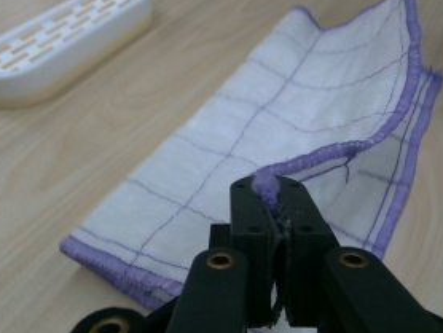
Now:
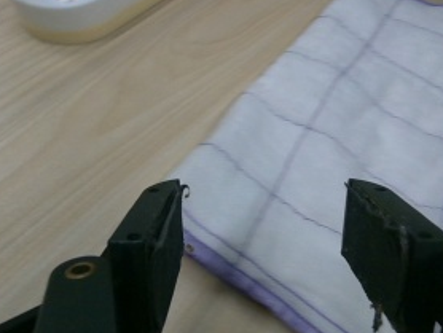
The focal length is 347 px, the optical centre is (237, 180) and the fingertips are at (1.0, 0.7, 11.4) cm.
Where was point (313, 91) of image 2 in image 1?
[234, 125]
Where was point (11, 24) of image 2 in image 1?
out of view
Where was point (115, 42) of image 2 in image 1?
[60, 102]
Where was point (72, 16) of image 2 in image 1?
[15, 84]
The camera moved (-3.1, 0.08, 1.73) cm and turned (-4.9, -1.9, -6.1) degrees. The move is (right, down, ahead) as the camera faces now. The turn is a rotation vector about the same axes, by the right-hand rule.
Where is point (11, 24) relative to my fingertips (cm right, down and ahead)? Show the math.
Same point in image 1: out of view, so can't triangulate
Depth by eye: about 21.8 cm
Right of the camera = (x - centre x) * depth / focal length = (11 - 237) * 21.8 / 347 = -14.2 cm
Down from the camera = (y - centre y) * depth / focal length = (24 - 180) * 21.8 / 347 = -9.8 cm
Offset = (right, down, depth) - fingertips = (-14.2, -9.8, 21.8) - (1.0, 0.7, 11.4) = (-15.2, -10.5, 10.4) cm
Is that point where the fingertips would close? no
